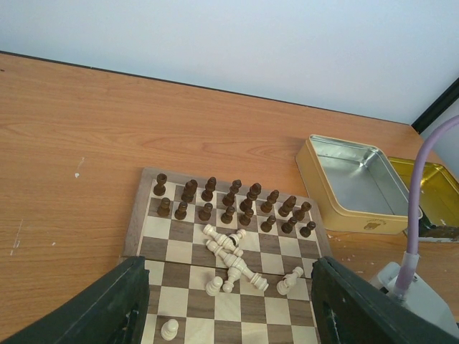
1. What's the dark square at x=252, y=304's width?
2.9cm
